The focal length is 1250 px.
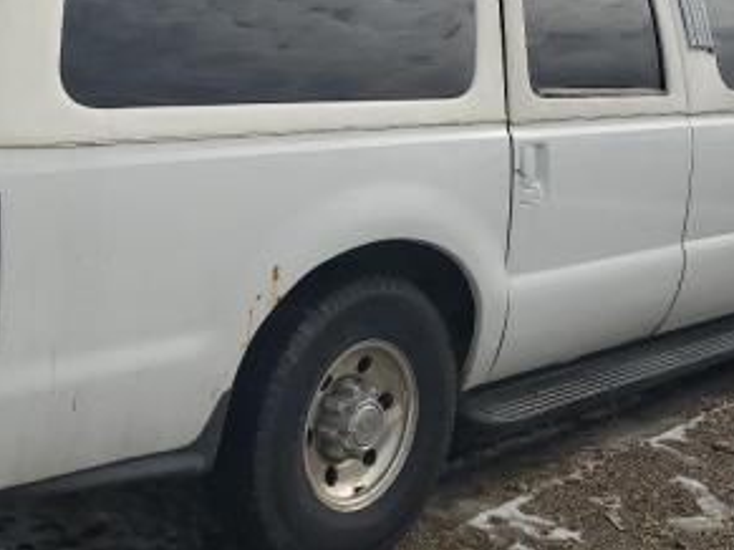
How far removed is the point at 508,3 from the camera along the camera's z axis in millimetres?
3819

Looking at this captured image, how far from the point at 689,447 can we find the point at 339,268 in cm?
201

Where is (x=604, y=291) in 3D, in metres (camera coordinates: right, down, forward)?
(0.81, 0.05, 4.29)

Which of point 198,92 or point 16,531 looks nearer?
point 198,92

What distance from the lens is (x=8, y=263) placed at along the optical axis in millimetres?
2674

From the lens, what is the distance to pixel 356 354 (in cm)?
356

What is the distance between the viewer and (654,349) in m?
4.75

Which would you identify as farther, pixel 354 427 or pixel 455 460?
pixel 455 460

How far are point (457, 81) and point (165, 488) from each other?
1.62 metres

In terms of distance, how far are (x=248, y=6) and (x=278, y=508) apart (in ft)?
4.36

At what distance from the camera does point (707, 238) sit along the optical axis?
4.72 m

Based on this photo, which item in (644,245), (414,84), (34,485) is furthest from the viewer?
(644,245)

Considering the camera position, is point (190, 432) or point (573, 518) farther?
point (573, 518)

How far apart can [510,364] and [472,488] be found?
1.59 ft

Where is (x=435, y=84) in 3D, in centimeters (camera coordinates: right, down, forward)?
(20, -55, 359)

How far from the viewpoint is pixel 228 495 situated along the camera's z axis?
338cm

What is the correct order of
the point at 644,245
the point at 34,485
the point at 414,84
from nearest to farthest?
the point at 34,485
the point at 414,84
the point at 644,245

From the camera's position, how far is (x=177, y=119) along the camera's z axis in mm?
2940

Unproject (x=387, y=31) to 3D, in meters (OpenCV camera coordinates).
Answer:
(0.06, -0.69, 3.48)

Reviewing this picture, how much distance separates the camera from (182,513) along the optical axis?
3.97 m

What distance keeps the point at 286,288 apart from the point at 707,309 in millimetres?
2325

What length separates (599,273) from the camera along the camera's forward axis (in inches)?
167

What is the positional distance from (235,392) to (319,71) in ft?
2.86
